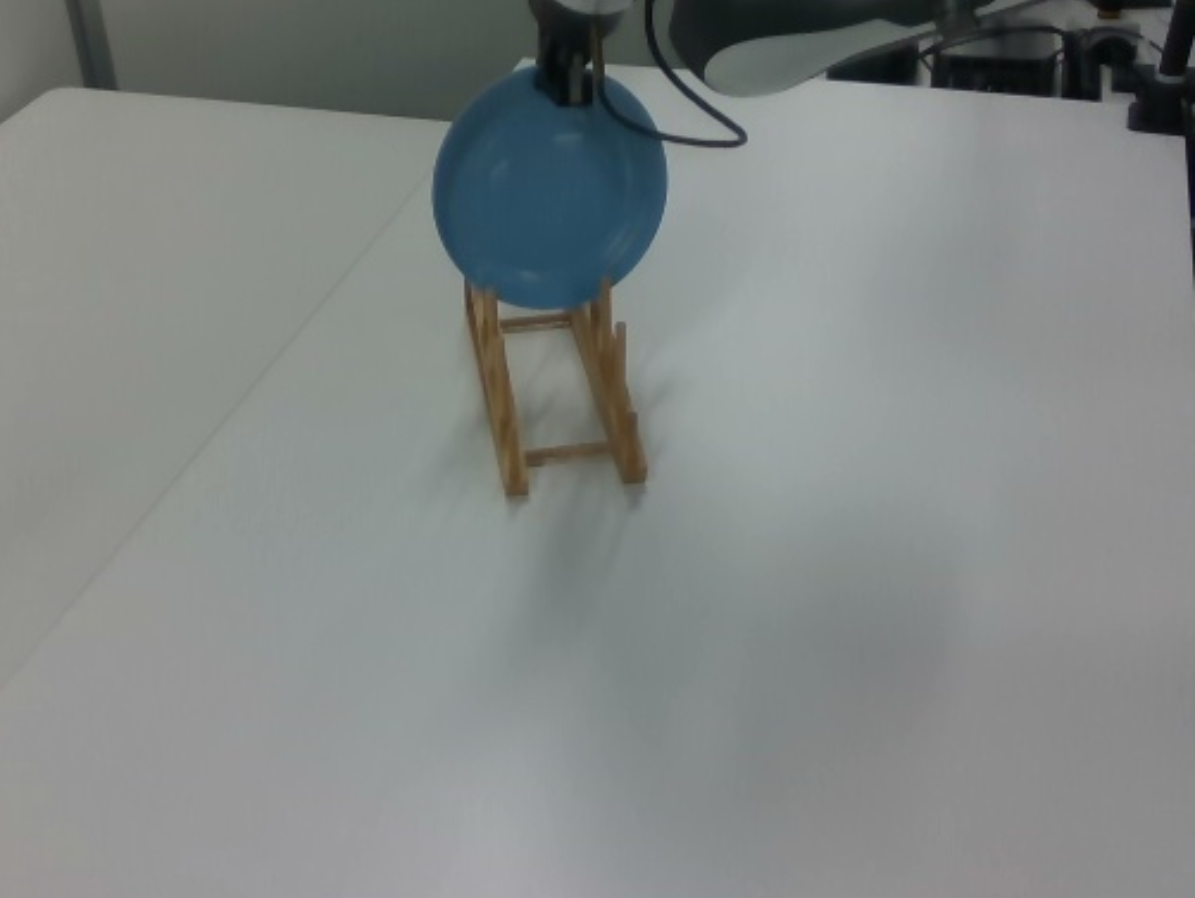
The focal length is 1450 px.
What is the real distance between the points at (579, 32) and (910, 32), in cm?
25.8
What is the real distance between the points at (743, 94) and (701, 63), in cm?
3.7
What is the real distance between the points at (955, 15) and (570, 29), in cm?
28.6
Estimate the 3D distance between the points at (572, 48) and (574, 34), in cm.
2.1
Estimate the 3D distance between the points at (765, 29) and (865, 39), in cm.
6.1
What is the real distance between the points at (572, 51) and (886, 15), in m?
0.28
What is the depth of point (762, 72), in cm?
87.5
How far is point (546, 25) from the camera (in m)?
1.04
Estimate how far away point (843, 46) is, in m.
0.86
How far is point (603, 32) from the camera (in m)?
1.04
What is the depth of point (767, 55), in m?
0.86
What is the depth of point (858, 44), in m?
0.86
